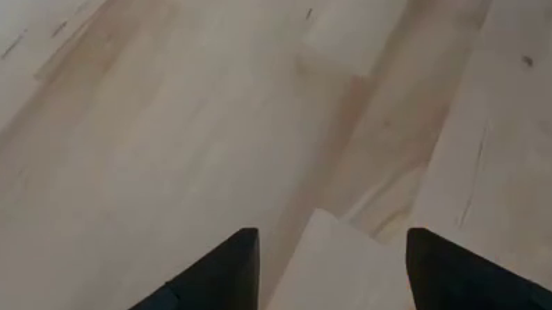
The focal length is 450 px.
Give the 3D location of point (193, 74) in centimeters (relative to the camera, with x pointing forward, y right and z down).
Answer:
(23.1, -4.1, -4.0)

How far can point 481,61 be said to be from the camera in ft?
0.909

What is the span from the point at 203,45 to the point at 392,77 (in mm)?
107

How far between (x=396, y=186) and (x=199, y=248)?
10.7 centimetres

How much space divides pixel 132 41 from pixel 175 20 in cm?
2.5

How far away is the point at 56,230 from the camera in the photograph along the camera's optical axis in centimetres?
19.4

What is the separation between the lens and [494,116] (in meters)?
0.266

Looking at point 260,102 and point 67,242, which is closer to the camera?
point 67,242

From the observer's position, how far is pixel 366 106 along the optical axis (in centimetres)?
24.8

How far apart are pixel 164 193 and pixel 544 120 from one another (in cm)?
23.3

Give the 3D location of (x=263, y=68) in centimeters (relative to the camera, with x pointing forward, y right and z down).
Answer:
(24.1, -0.6, -4.5)

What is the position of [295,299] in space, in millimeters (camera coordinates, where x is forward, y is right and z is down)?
(207, 9, 67)

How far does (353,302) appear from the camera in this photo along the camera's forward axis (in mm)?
212

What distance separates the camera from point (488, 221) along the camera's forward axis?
243mm

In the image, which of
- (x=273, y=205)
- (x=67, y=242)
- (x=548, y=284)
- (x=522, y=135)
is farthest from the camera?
(x=522, y=135)

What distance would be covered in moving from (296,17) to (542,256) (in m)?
0.194

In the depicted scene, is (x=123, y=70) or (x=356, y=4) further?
(x=356, y=4)

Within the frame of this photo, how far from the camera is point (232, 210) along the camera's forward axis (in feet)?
0.700

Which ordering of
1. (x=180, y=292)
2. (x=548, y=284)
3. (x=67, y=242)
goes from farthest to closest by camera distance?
(x=548, y=284) → (x=67, y=242) → (x=180, y=292)

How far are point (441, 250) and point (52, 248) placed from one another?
6.48 inches

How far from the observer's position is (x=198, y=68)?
0.762 ft

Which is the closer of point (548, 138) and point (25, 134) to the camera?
point (25, 134)

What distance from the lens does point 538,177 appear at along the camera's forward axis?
260mm
